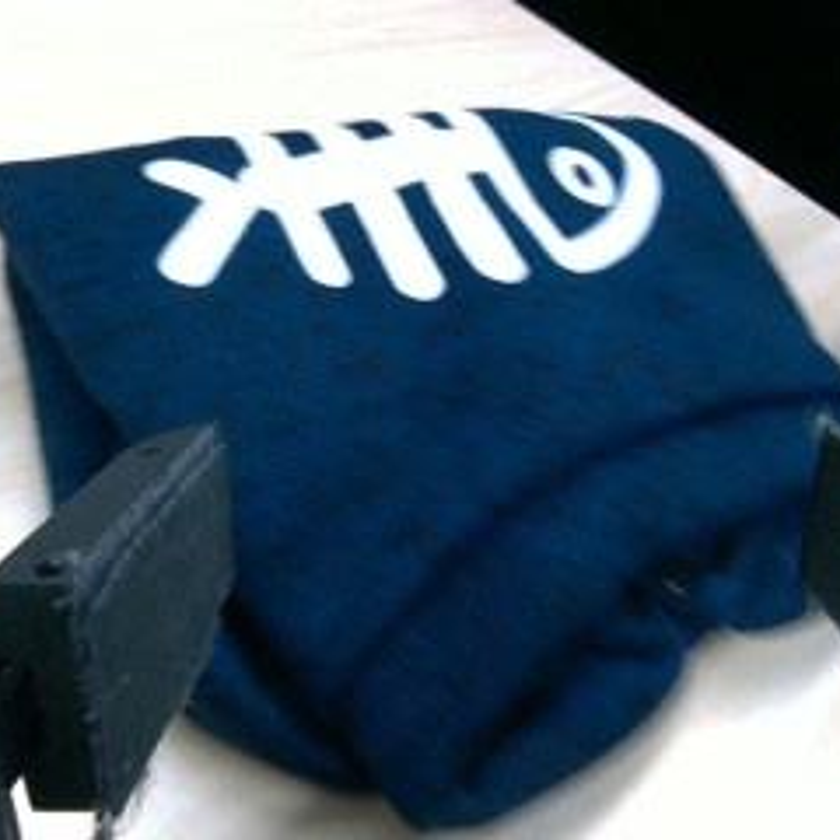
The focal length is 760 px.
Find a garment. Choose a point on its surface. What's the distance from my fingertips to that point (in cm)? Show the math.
Where the fingertips would meet: pixel (516, 470), depth ≈ 11.4 cm
Garment: pixel (460, 302), depth ≈ 17.2 cm
Ahead = object depth - fingertip depth = 17.2 - 11.4 = 5.8 cm
Right of the fingertips ≈ -0.8 cm
Down from the fingertips ≈ -3.4 cm
Straight-line distance = sqrt(ahead^2 + right^2 + down^2) = sqrt(5.8^2 + (-0.8)^2 + (-3.4)^2) = 6.8 cm
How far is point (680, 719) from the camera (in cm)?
17.3
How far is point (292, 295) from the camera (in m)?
0.159
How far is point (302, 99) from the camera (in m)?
0.308
